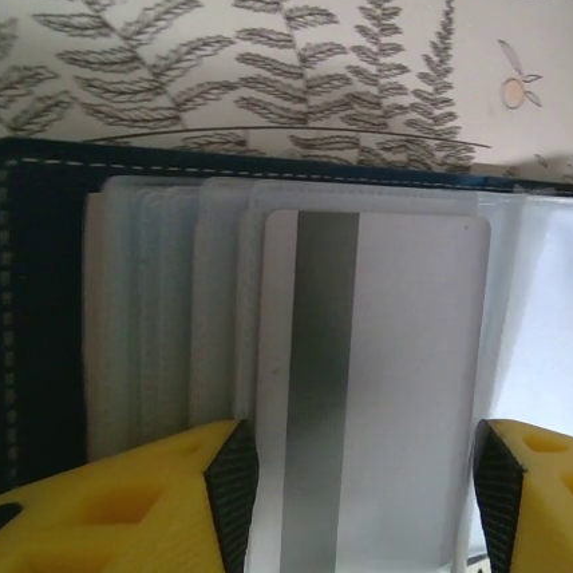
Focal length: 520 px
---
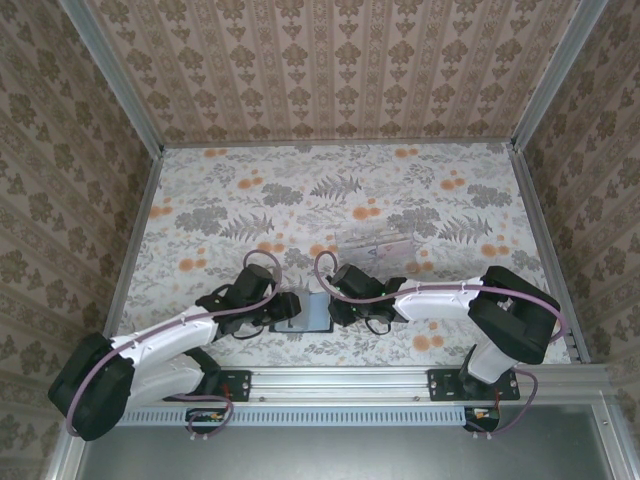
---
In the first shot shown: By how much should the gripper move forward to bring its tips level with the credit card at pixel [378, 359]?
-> 1.2cm
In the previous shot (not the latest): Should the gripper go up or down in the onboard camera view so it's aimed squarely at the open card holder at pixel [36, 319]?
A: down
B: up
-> B
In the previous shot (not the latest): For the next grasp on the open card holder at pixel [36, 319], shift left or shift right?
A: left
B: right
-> A
